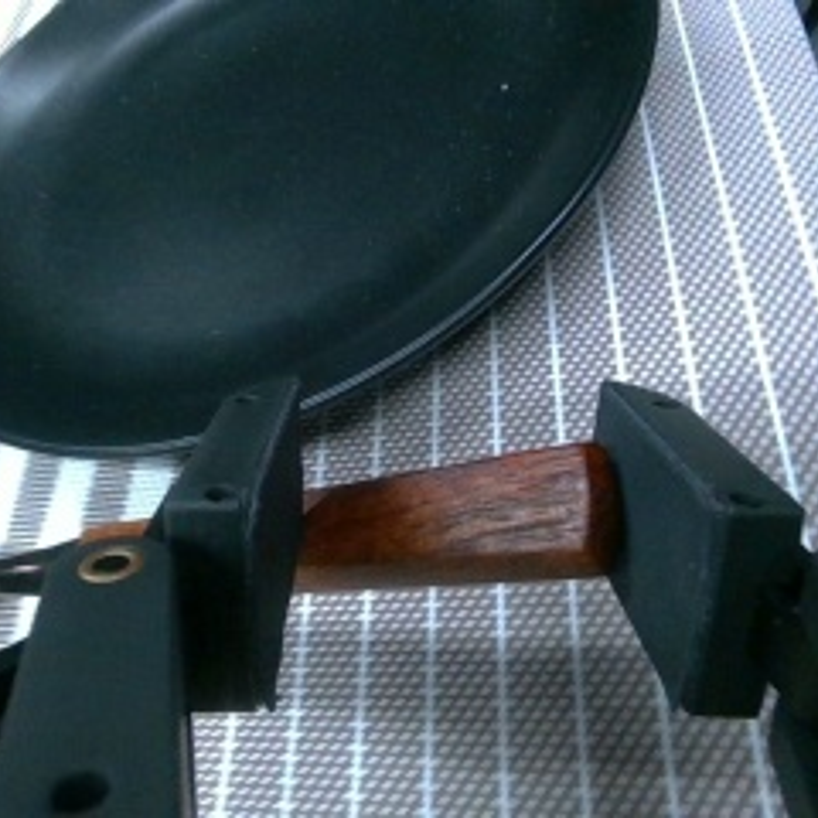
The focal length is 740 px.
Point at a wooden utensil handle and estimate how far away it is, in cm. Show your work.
Location: (502, 519)
Edge pixels: (453, 469), (460, 582)
Span in pixels = √((460 - 453)² + (582 - 469)²) = 113 px
Real span ≈ 1.4 cm
Distance from the camera = focal length · real span / span in pixels = 740 · 1.4 / 113 = 9.2 cm
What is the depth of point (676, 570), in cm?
7.6
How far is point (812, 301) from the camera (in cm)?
14.2
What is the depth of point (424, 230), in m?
0.173
